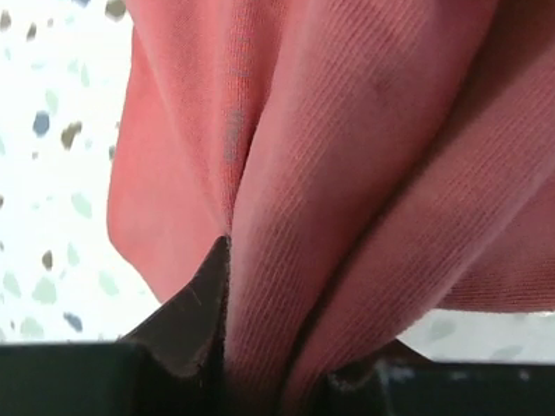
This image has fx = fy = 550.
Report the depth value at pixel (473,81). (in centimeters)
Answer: 8.6 cm.
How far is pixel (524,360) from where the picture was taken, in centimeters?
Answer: 3.4 cm.
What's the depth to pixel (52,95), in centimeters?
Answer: 31.4 cm.
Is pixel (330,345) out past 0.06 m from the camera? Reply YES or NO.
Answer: YES.
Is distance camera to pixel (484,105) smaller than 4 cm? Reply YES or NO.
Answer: NO.
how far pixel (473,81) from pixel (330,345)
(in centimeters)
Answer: 4.6 cm.
